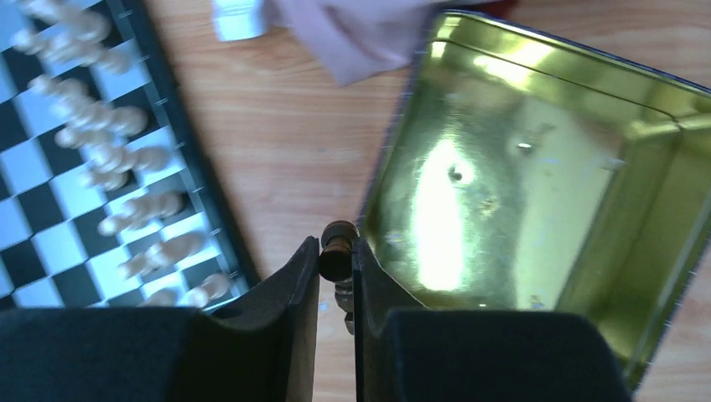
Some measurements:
From the viewpoint of this photo, the point at (412, 103) is 24.0 centimeters away.
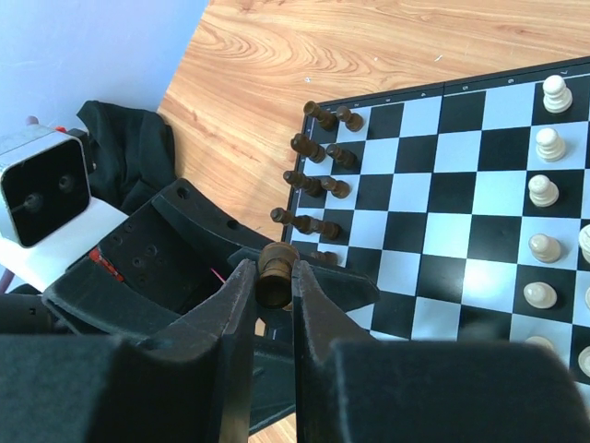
From the viewpoint of this photo, the point at (197, 139) is 54.3 centimeters away.
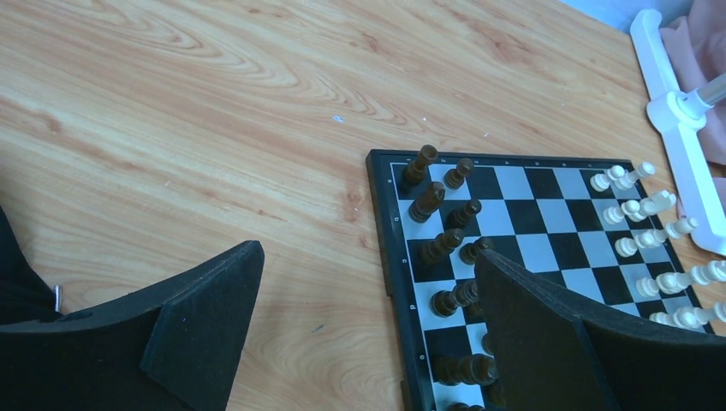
From the viewpoint of this photo, the point at (706, 306) is 34.2 centimeters away.
